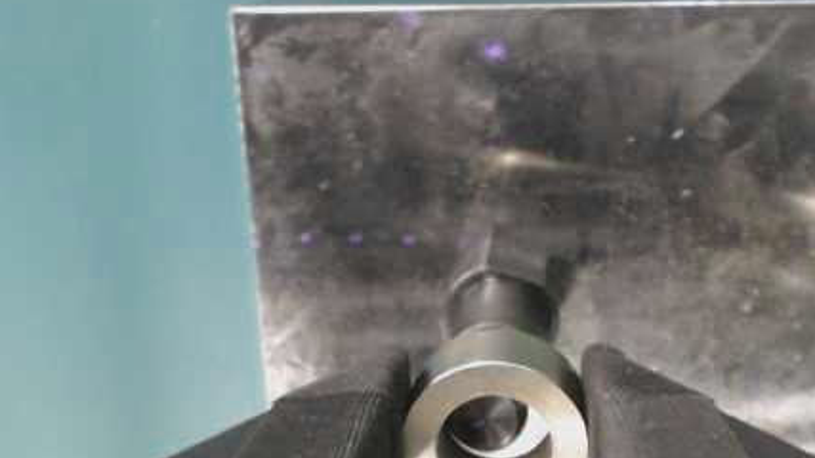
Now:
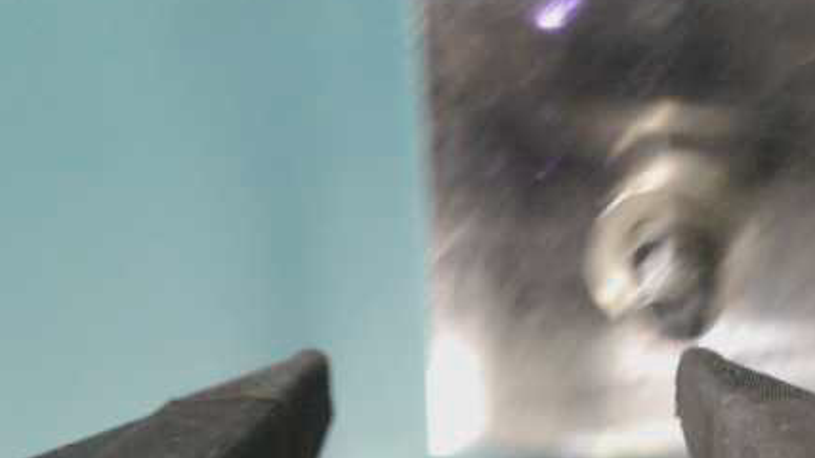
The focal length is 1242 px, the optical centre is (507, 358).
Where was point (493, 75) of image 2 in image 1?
[321, 160]
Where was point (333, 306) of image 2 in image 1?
[171, 394]
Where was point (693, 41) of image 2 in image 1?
[518, 123]
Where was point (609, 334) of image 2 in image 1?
hidden
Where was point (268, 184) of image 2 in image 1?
[99, 272]
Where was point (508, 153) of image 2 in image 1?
[340, 237]
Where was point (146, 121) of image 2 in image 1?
out of view
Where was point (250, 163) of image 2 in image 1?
[80, 251]
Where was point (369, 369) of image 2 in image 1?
out of view
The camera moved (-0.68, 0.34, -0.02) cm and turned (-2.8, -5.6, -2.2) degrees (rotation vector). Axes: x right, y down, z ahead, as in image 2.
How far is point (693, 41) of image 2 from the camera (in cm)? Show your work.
Match in image 1: (518, 123)
Lens distortion: small
Without the rotation = (518, 123) rotated by (2.8, 5.6, 2.2) degrees = (651, 61)
Disparity in x = 651 - 693 = -42 px
Pixels from centre = 651 - 507 = 144 px
Depth = (focal length * move right - pixels from centre * move ahead) / disparity = (1242 * (-0.68) - 144 * (-0.02)) / (-42) = (-844.56 - (-2.88)) / (-42) = -841.68 / (-42) = 20.0 cm
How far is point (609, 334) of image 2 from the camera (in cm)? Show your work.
Match in image 1: hidden, so can't triangulate
Depth by eye: about 22.8 cm
